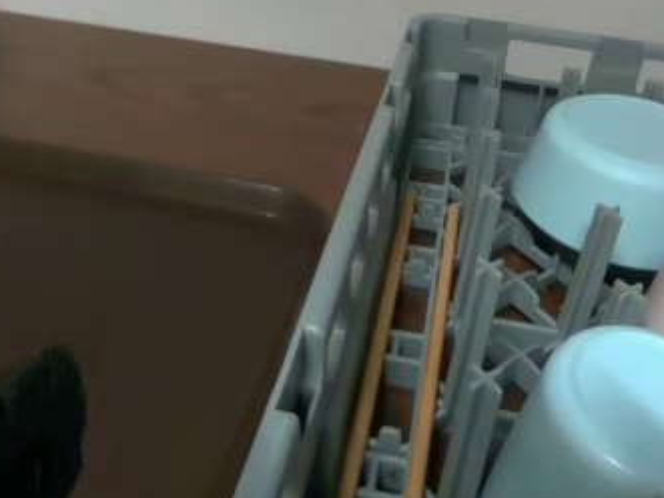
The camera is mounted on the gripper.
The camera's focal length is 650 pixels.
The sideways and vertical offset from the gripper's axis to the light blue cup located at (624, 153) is 12 centimetres right and 6 centimetres down.
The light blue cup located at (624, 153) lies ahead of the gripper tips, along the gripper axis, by 22 centimetres.
